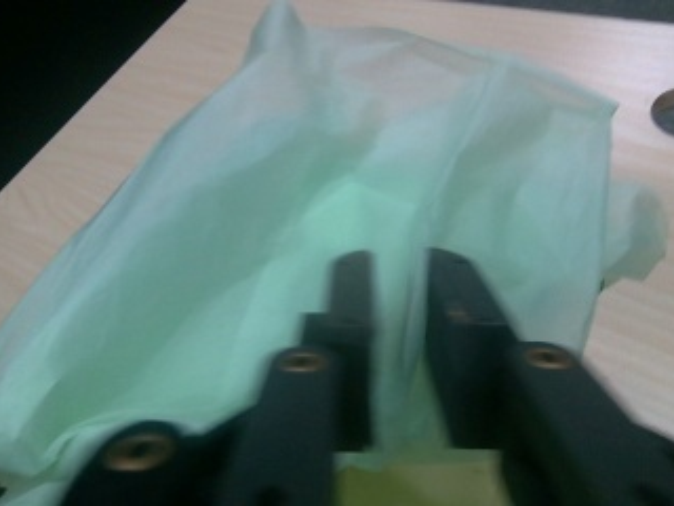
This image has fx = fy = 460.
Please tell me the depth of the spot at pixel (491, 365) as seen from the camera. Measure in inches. Depth: 2.9 inches.
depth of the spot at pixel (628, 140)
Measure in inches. Roughly 11.8 inches.
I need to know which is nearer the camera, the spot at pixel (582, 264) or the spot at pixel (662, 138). The closer one is the spot at pixel (582, 264).
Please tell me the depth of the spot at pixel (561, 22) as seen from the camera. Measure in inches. That's 14.6 inches.
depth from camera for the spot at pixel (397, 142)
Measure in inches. Looks like 6.8 inches.
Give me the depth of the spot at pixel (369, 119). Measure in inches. About 7.1 inches.
